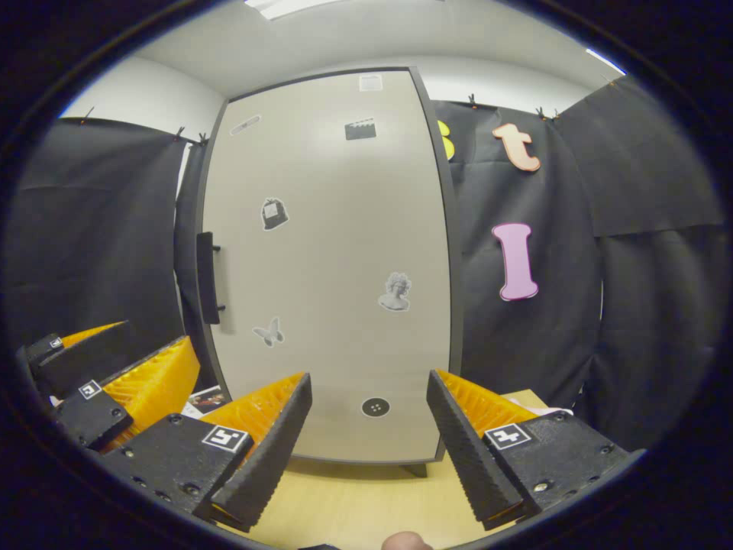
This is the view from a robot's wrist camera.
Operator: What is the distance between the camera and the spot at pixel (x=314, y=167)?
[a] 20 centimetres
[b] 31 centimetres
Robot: b
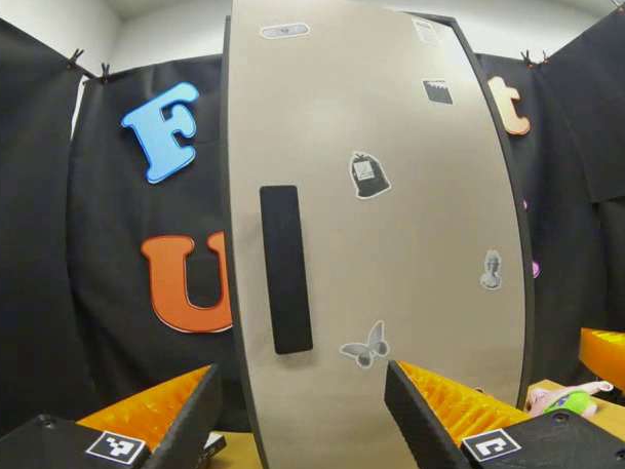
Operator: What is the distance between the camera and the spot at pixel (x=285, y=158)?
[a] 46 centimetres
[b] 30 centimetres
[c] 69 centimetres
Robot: b
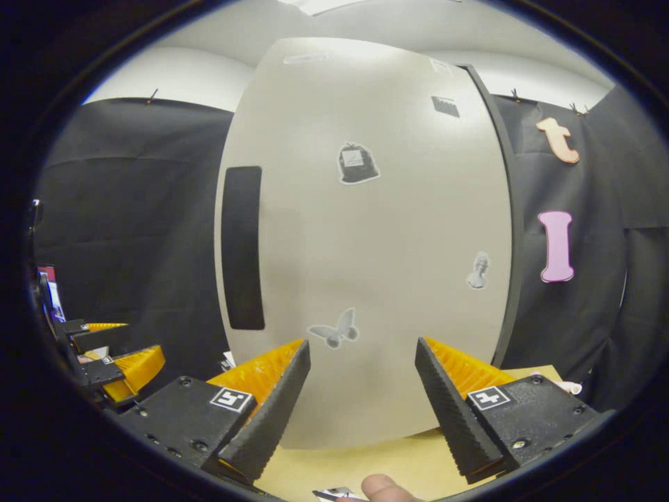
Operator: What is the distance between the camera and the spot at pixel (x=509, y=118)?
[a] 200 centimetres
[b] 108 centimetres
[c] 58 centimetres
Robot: c
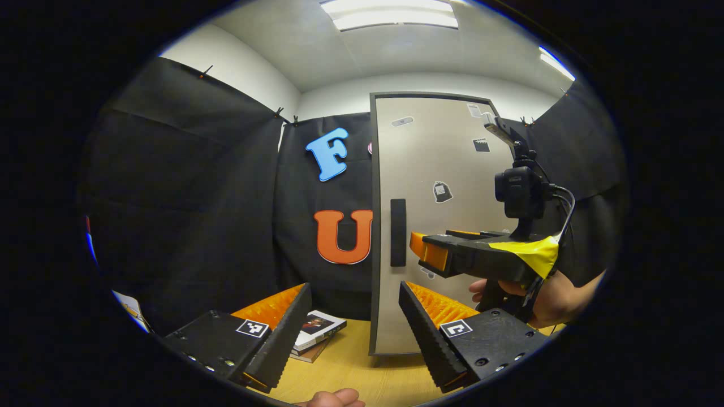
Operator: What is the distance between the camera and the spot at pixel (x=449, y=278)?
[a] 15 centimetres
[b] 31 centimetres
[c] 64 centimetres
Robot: b
